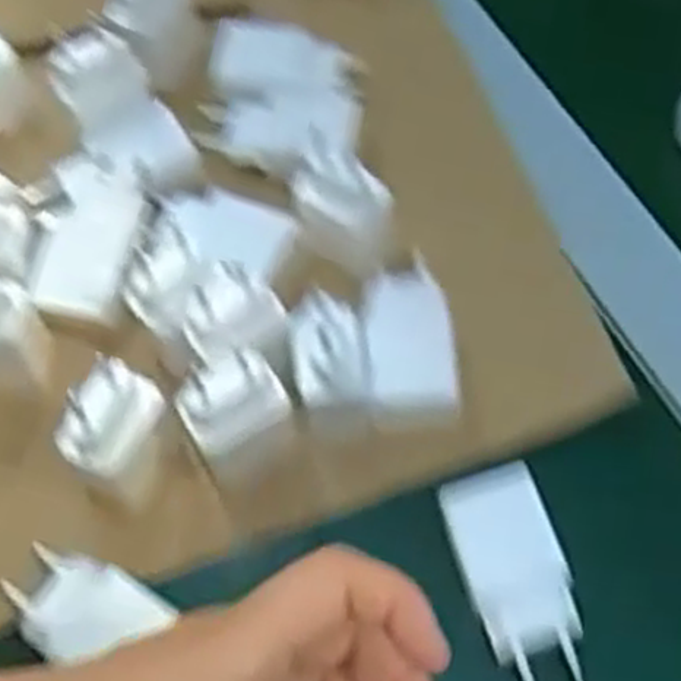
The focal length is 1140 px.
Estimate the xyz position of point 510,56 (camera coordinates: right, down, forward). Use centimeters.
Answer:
(9.0, -15.0, 58.6)

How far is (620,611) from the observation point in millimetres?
450

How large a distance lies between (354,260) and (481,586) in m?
0.16

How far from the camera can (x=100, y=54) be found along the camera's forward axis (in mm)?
538

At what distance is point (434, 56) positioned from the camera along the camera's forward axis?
0.59 meters

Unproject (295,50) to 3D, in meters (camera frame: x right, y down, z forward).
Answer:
(-0.023, -0.151, 0.585)

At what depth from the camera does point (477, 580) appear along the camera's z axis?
0.44 m

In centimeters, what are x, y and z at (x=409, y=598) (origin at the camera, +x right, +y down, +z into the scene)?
(1.9, 6.7, 30.5)

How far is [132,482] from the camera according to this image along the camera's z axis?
499 mm

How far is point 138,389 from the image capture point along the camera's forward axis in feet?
1.52

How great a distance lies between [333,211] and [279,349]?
7.6 centimetres

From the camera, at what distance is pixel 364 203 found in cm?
50.0

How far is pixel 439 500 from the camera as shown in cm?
45.5

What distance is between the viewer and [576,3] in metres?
0.76
